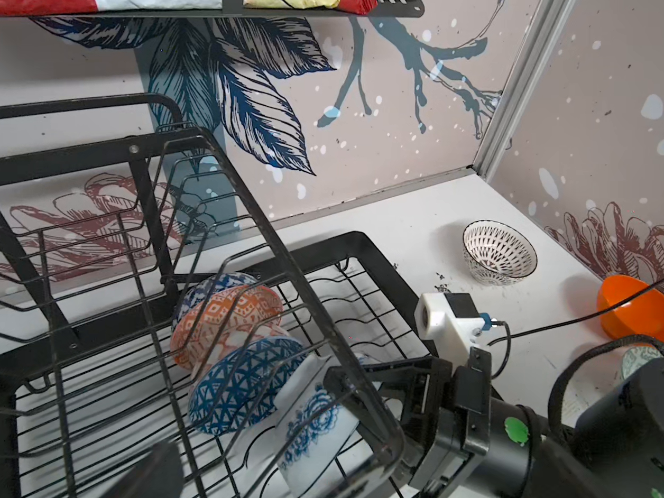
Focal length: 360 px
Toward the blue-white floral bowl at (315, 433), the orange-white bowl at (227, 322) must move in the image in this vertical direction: down.
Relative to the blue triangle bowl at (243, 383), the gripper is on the right.
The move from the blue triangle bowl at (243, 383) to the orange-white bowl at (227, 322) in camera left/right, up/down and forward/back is 21 mm to the left, 47 mm up and 18 mm forward.
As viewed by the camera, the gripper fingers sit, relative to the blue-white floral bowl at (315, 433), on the right.
